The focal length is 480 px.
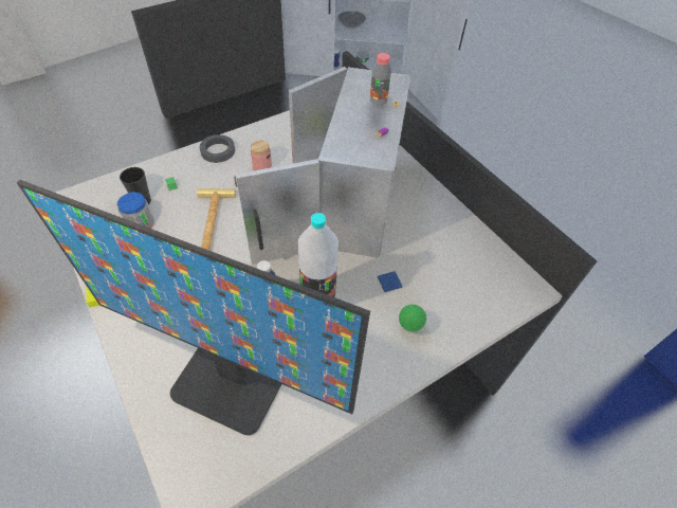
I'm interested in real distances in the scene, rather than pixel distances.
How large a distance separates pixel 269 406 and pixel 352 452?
70.8 cm

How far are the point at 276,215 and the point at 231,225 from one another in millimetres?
257

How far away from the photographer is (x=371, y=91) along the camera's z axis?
120.1 cm

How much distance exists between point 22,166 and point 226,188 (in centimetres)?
165.3

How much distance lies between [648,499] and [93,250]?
5.927ft

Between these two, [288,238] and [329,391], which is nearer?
[329,391]

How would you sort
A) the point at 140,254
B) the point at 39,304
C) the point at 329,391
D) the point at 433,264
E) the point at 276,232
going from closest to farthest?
the point at 140,254
the point at 329,391
the point at 276,232
the point at 433,264
the point at 39,304

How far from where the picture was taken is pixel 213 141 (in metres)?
1.57

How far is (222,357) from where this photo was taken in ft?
3.12

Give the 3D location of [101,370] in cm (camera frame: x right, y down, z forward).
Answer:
(-88.7, 43.6, 177.4)

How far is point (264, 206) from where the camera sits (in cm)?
113.1

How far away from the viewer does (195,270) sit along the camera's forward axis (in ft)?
2.34

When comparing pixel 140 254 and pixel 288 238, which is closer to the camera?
pixel 140 254

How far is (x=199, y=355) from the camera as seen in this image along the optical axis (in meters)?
1.11

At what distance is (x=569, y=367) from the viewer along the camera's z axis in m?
1.85

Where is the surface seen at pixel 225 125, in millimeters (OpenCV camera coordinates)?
(-634, -724, 2688)

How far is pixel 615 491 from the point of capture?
1588mm

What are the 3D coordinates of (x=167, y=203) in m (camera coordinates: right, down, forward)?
(-0.507, -0.149, 1.414)

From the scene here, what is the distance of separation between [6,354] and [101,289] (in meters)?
1.21

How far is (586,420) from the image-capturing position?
1729mm

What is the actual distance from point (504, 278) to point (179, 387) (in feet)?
2.82

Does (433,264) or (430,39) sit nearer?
(433,264)

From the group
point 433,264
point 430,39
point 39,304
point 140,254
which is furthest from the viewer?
point 430,39
